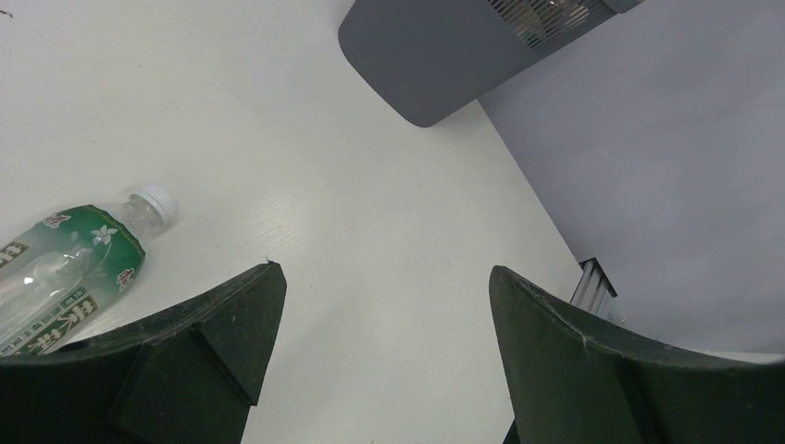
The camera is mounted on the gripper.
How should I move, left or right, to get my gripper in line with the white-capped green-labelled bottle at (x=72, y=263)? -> Left.
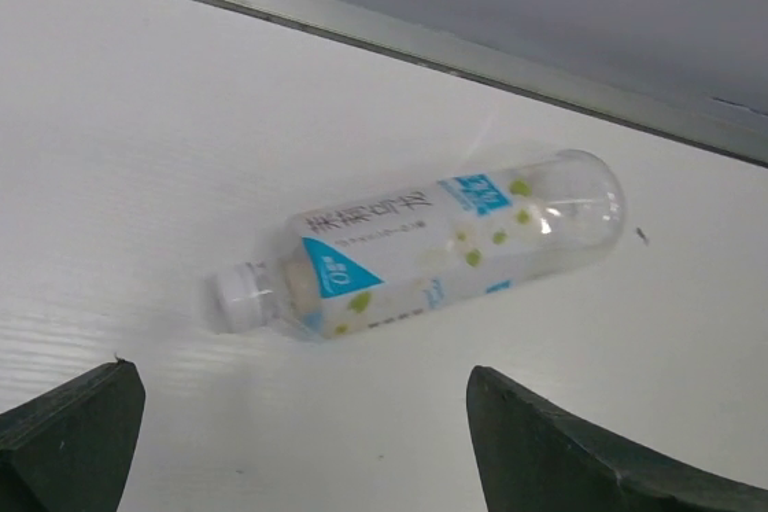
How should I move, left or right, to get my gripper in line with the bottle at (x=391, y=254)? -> Right.
